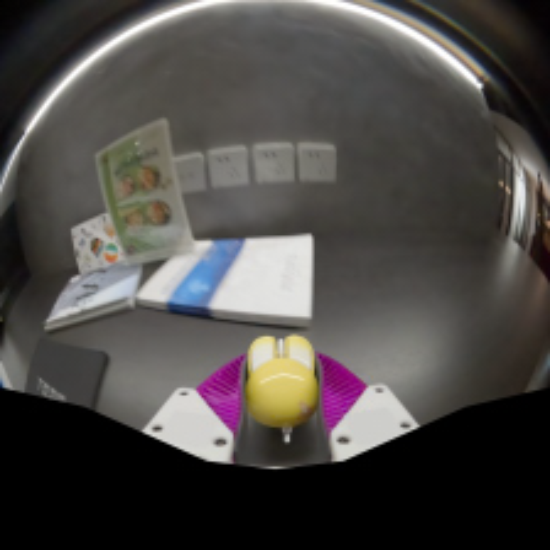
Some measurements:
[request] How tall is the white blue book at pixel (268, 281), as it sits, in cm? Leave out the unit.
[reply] 3.2
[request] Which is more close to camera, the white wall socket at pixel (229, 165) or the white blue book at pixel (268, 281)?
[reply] white blue book
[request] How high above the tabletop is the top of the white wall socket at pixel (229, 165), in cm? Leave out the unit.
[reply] 22.2
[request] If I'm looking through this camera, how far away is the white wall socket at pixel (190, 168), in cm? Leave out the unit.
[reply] 42.6
